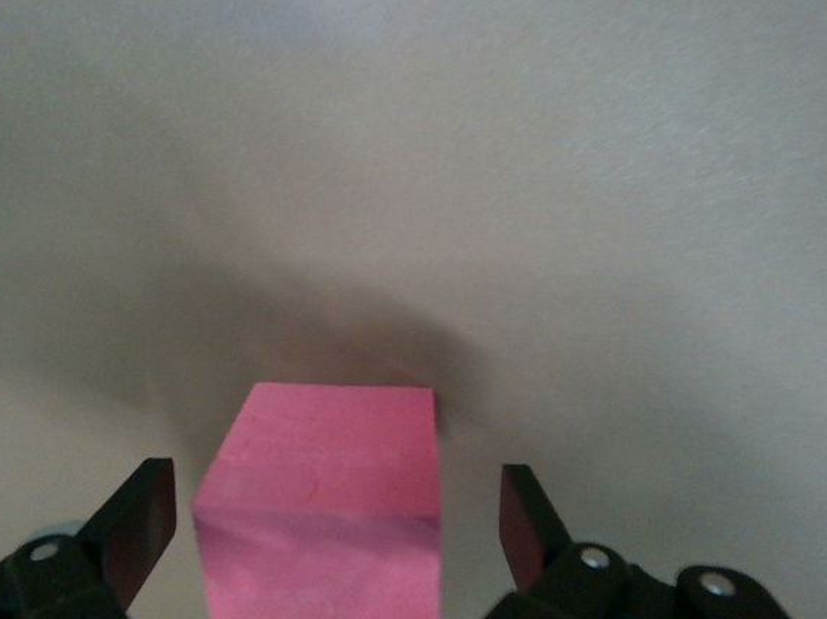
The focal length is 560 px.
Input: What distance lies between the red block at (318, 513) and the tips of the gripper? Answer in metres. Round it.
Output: From the fingertips, the distance to the red block at (318, 513) comes to 0.04 m.
